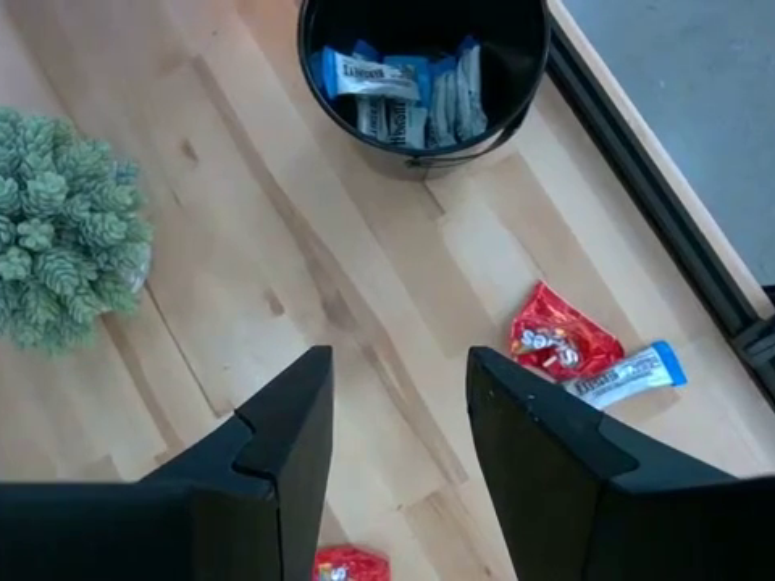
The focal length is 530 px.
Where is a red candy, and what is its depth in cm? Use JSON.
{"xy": [562, 344], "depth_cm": 37.6}
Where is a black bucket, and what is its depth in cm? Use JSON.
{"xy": [410, 26], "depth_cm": 39.3}
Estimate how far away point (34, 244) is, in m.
0.295
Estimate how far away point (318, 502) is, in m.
0.087
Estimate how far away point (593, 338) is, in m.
0.380
